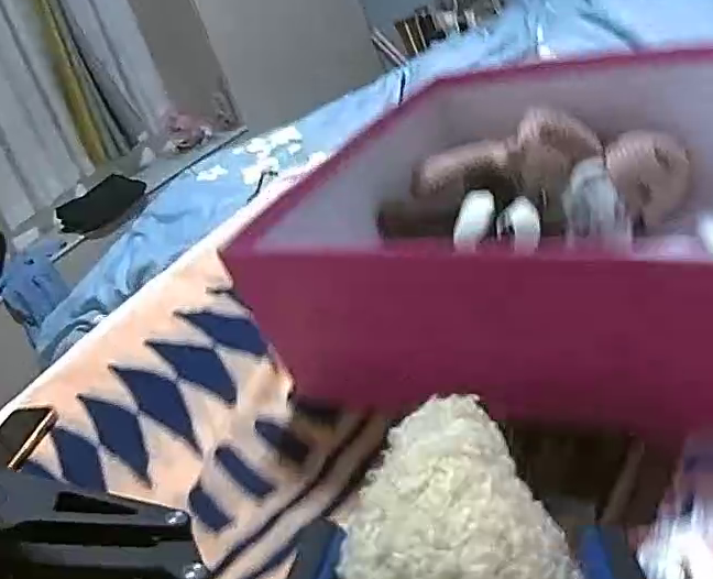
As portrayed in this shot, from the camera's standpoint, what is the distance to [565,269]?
0.223 meters

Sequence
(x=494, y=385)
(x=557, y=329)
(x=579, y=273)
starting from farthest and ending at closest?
(x=494, y=385) → (x=557, y=329) → (x=579, y=273)

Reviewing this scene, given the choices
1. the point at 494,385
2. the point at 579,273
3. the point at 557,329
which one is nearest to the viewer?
the point at 579,273

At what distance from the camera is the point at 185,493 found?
364mm

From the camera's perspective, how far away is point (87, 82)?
2.511 metres

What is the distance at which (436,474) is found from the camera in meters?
0.111

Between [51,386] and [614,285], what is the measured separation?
0.525m

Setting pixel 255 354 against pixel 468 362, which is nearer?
pixel 468 362

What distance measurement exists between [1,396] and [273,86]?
157.9cm

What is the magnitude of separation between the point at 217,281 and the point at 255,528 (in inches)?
12.82

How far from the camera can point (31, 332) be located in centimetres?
204.6

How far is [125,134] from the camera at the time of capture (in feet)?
8.747

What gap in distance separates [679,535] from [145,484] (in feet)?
1.009

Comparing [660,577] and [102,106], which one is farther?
[102,106]

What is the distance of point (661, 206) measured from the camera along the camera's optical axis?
382 millimetres

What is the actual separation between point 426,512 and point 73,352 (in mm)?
593

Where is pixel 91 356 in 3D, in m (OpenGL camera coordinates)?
(-0.247, -0.055, -0.594)

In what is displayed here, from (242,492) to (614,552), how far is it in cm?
28.0

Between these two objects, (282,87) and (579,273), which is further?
(282,87)

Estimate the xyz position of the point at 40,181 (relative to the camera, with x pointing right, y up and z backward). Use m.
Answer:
(-1.266, 0.453, -2.470)

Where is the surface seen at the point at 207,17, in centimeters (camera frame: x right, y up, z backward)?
(-60.2, 106.0, -244.7)

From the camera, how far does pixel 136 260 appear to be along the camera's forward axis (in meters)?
1.135

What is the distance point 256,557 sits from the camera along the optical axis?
1.001ft
